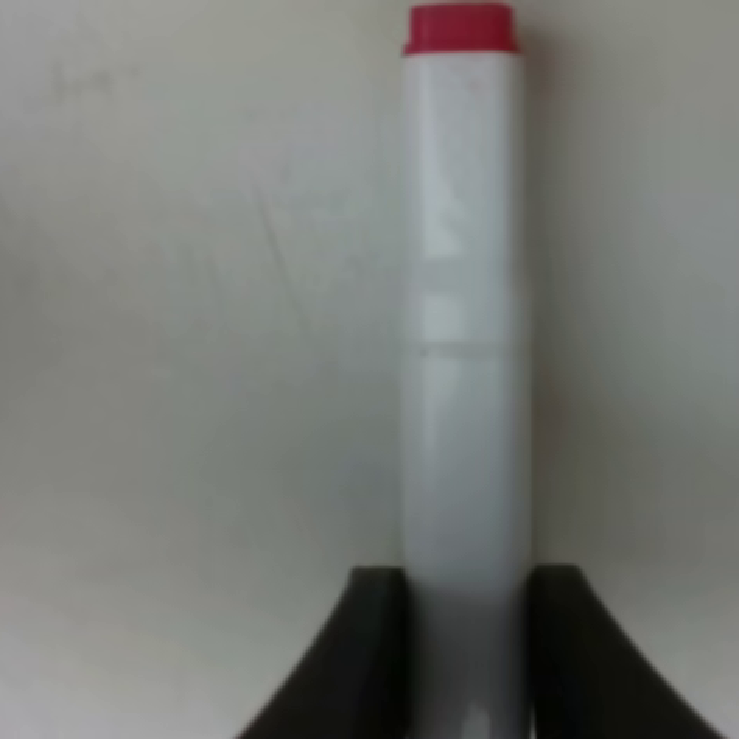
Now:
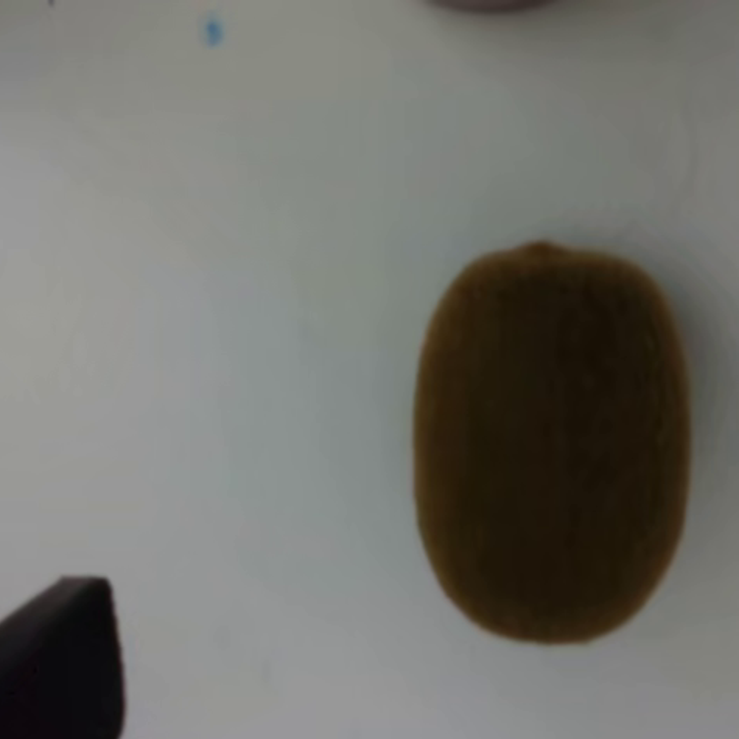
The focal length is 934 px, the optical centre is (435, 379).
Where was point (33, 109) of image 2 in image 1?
out of view
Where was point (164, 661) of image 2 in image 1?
out of view
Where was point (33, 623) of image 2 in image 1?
on the gripper
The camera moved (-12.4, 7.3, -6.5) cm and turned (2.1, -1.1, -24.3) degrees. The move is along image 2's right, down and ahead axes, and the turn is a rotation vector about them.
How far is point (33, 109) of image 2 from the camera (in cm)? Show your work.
Match in image 1: out of view, so can't triangulate
Estimated depth ≈ 21.0 cm
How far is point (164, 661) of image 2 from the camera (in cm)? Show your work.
Match in image 1: out of view, so can't triangulate
Estimated depth ≈ 22.7 cm
